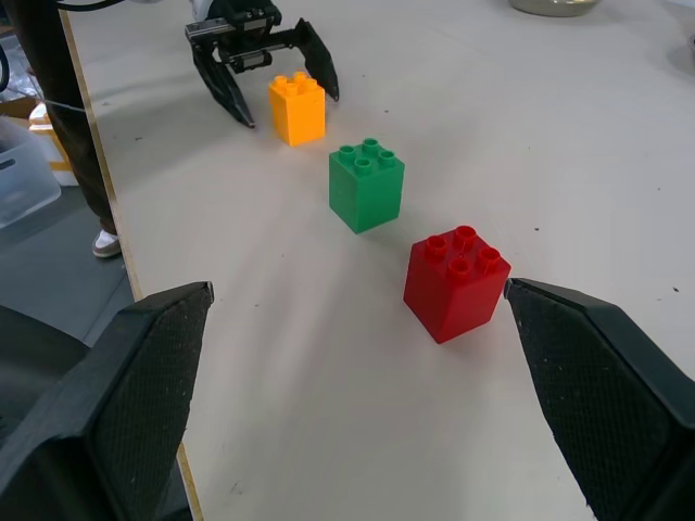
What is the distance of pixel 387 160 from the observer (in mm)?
229

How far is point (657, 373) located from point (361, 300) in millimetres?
154

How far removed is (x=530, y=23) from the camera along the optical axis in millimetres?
517

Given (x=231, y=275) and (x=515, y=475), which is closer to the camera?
(x=515, y=475)

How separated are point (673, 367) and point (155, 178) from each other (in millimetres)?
290

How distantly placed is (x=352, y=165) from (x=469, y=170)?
99 mm

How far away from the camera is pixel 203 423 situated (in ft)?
0.54

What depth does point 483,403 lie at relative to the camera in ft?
0.56

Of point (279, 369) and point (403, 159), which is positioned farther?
point (403, 159)

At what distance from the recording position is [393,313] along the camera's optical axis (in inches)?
8.10

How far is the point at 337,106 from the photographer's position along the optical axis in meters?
0.36

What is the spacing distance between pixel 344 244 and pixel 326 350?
2.74 inches

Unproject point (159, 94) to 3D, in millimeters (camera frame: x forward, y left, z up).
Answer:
(375, 161, 143)

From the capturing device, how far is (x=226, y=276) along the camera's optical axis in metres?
0.22

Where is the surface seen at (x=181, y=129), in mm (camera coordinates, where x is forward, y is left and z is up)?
(332, 124, 99)

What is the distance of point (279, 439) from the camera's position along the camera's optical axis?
0.16m

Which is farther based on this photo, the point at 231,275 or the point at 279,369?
the point at 231,275

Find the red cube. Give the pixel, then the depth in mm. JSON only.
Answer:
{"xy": [455, 281], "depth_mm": 171}
